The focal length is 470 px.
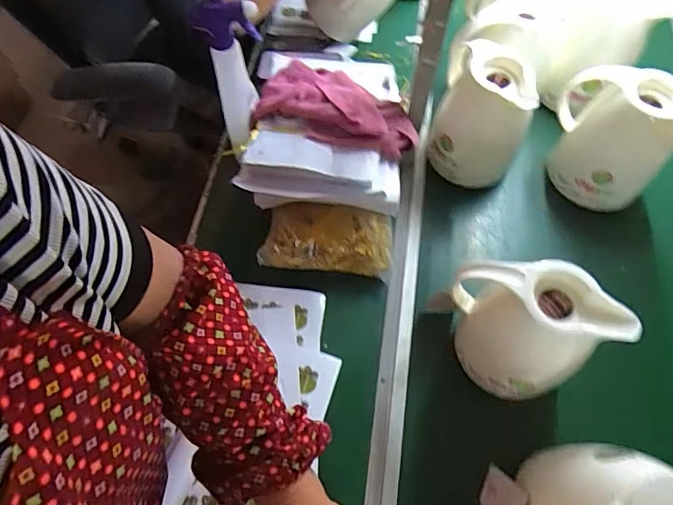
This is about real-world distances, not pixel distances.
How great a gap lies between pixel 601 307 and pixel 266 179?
0.43 metres

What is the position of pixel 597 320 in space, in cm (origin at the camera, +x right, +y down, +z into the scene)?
(27.8, 7.2, 51.3)

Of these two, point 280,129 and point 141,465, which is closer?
point 141,465

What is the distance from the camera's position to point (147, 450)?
332 mm

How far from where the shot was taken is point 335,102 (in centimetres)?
63.8

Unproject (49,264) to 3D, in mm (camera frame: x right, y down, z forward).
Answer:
(-154, 6, 250)

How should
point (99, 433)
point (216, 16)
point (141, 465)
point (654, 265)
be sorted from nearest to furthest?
point (99, 433) → point (141, 465) → point (216, 16) → point (654, 265)

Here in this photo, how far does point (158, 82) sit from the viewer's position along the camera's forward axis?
33.52 inches

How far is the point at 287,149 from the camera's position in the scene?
2.135 feet

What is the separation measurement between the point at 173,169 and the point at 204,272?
48.21 inches

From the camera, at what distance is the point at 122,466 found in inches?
12.10

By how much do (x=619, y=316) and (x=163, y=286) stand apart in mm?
455

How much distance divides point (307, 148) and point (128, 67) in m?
0.44

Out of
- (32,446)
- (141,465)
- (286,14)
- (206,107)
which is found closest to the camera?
(32,446)

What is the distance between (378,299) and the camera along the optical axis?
0.72 meters

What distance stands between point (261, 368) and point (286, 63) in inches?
20.21

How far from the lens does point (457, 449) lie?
668 mm

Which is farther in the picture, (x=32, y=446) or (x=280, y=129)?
(x=280, y=129)

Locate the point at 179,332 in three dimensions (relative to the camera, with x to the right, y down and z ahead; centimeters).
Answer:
(-11.7, 5.9, 35.2)

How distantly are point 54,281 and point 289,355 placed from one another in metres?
0.43

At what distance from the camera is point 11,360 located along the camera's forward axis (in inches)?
9.27

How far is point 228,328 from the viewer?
15.13 inches
